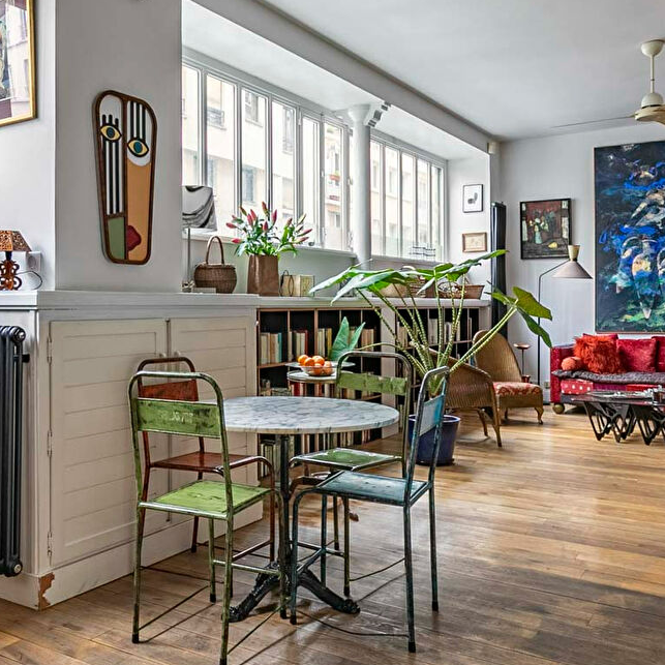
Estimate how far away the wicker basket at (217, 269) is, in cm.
461.7
